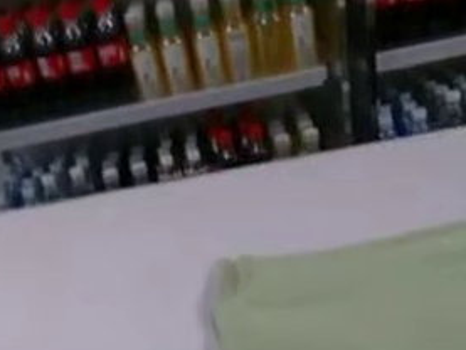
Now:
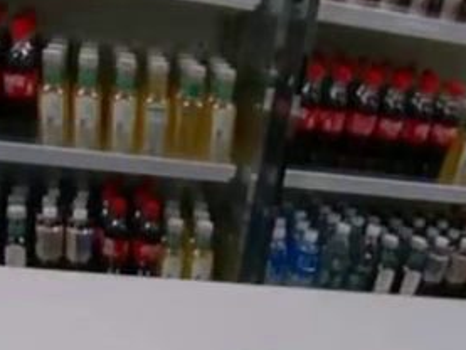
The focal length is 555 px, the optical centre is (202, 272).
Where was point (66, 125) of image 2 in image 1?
[161, 77]
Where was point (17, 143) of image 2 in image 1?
[124, 107]
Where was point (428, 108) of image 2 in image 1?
out of view
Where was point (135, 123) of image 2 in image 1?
[221, 56]
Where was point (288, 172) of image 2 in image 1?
[379, 56]
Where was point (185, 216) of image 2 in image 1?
[290, 130]
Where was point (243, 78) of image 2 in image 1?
out of view
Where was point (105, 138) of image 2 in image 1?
[197, 79]
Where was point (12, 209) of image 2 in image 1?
[134, 167]
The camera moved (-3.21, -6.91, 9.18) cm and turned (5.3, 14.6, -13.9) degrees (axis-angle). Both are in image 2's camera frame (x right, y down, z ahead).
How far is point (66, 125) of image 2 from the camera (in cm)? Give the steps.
Same point in image 1: (161, 77)
Lens distortion: small
Without the rotation = (161, 77) rotated by (-5.3, -14.6, 13.9) degrees = (61, 105)
Shift in y = 105 - 125 = -20 px
Pixels from centre = 105 - 272 = -167 px
Depth = (focal length * move down - pixels from centre * move ahead) / shift = (555 * (-6.91) - (-167) * 9.18) / (-20) = (-3835.05 - (-1533.06)) / (-20) = -2301.99 / (-20) = 115.1 cm
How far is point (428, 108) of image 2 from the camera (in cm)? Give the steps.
Same point in image 1: out of view, so can't triangulate
Estimated depth ≈ 128.6 cm
